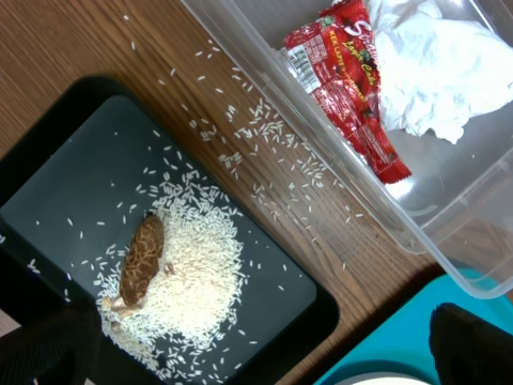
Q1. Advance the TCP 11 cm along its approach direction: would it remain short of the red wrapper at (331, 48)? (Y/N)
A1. Y

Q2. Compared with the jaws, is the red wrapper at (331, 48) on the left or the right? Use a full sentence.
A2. Measured against the claw, the red wrapper at (331, 48) lies right.

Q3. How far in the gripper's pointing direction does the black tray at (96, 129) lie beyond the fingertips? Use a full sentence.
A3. For the fingertips to be even with the black tray at (96, 129), the arm must advance 20.1 cm.

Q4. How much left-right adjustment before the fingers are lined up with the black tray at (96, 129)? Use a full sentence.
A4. The left/right gap between the gripper fingers and the black tray at (96, 129) measures 13.8 cm left.

